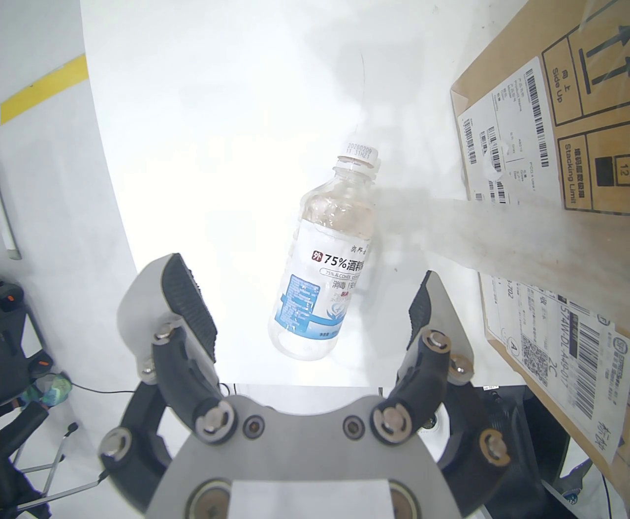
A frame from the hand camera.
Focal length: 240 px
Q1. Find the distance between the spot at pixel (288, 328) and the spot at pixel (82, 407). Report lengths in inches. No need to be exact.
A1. 79 inches

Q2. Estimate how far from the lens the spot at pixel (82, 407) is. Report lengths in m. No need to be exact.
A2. 1.35 metres

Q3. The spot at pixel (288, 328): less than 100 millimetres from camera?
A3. No

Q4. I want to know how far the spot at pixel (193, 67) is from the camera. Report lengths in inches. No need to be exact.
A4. 8 inches

